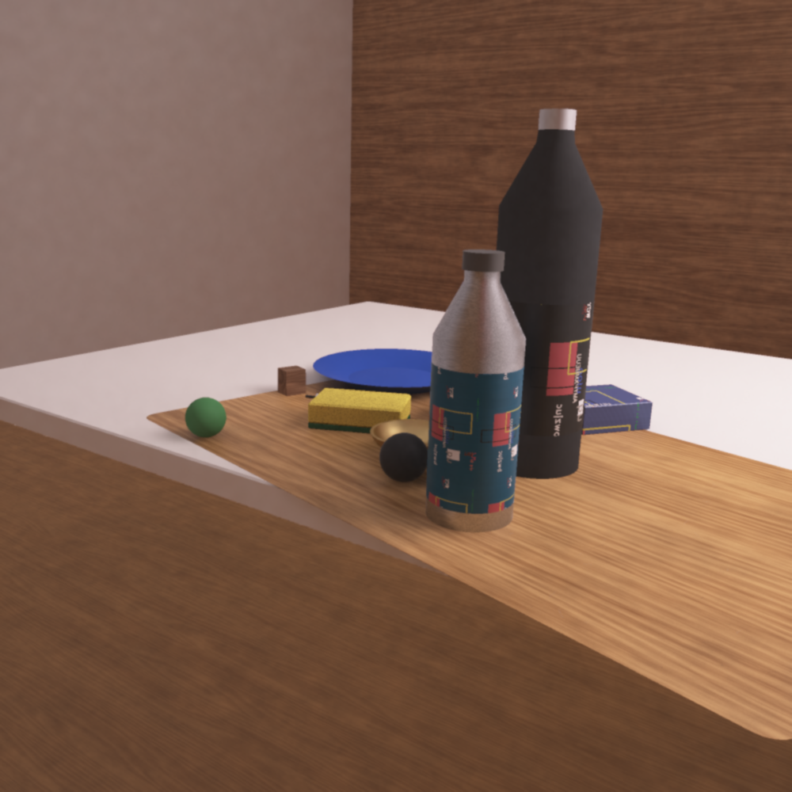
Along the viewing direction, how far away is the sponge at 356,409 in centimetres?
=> 80 cm
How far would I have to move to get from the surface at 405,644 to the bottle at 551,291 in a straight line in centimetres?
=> 110 cm
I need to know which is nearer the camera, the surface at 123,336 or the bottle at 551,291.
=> The bottle at 551,291
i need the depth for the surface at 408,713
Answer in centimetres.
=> 138 cm
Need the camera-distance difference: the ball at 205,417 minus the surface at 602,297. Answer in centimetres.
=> -314 cm
